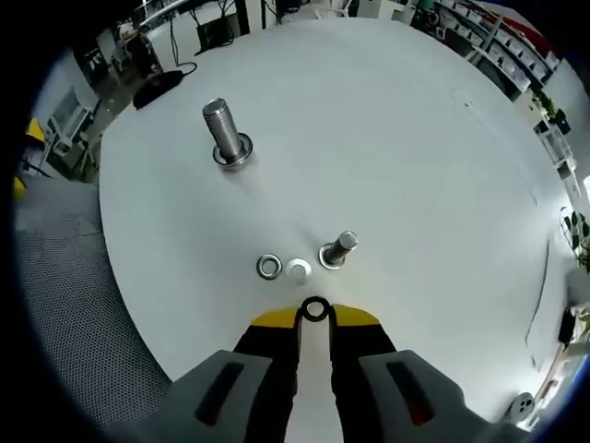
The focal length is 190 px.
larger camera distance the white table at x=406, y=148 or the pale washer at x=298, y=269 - The white table
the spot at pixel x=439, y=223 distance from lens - 6.2 inches
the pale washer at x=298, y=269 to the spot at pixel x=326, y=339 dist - 2.4 inches
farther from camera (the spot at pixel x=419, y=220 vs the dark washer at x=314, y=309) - The spot at pixel x=419, y=220
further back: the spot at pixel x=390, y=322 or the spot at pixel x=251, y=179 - The spot at pixel x=251, y=179
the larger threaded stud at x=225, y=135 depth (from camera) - 5.2 inches
